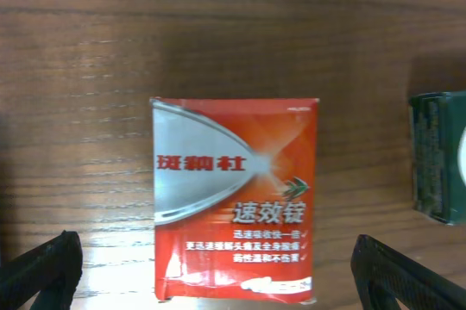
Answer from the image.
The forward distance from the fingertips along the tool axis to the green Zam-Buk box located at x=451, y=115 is five centimetres.
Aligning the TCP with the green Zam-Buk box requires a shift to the right.
